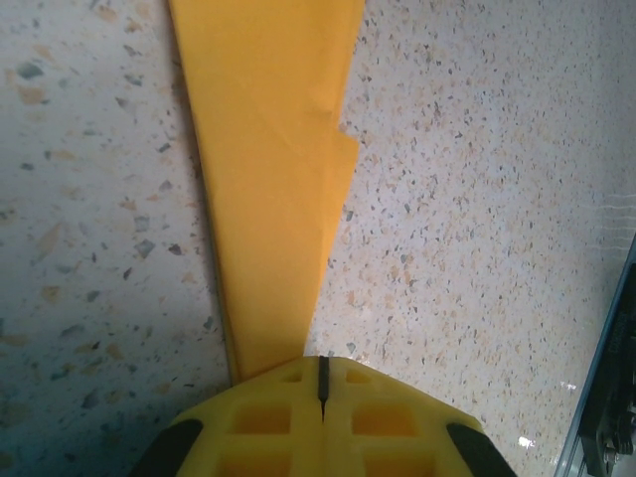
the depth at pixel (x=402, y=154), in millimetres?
120 mm.

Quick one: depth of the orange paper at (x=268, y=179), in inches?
3.2 in.

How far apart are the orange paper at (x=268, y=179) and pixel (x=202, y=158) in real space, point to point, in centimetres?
1.4 cm.

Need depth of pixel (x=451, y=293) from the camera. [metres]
0.142 m.

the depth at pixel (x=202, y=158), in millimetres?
74 mm.

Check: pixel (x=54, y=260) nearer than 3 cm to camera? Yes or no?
No.

